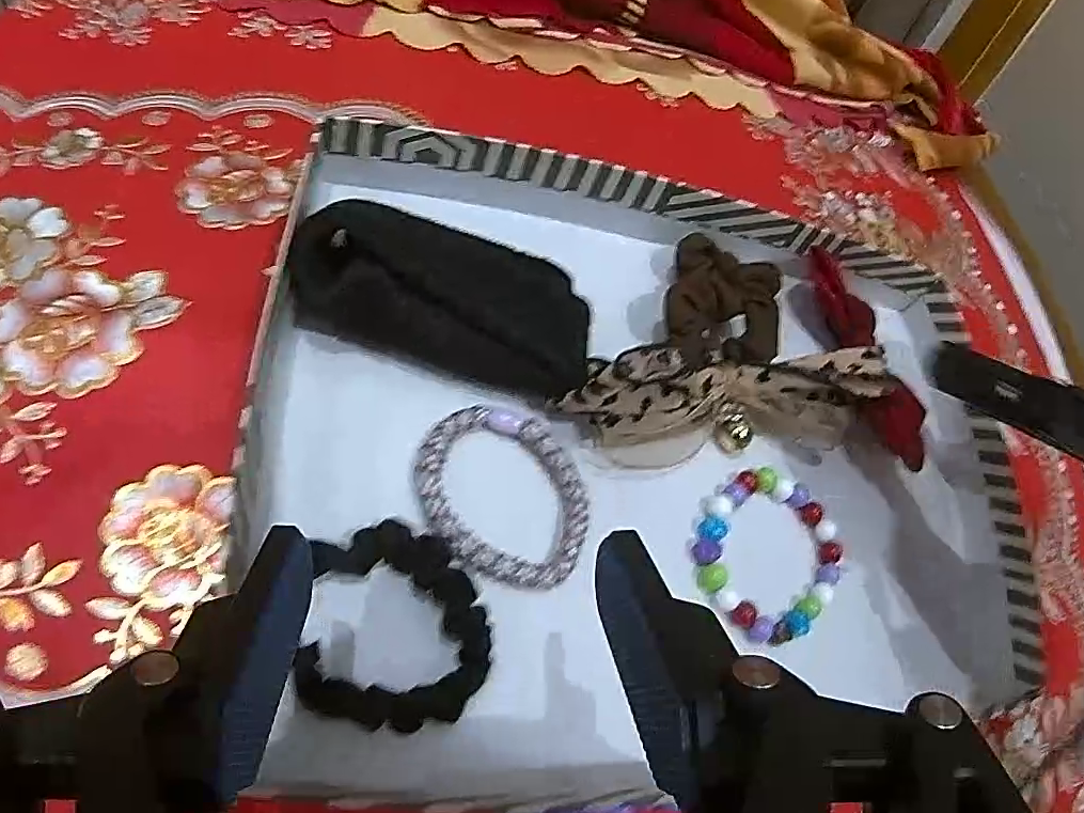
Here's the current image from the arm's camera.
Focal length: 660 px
Q1. If a sheet were pulled sideways across the picture so it covered the brown scrunchie @ (717, 286) before the black pouch, which side would it come from, left or right?
A1. Right.

Q2. If you crop this photo a little at a time from the bottom edge, which of the brown scrunchie @ (717, 286) or the black scrunchie @ (420, 557) gets cut off first?
A2. The black scrunchie.

Q3. If I drag the black pouch straight away from the brown scrunchie @ (717, 286), which way does it move in the image, right or left?
A3. Left.

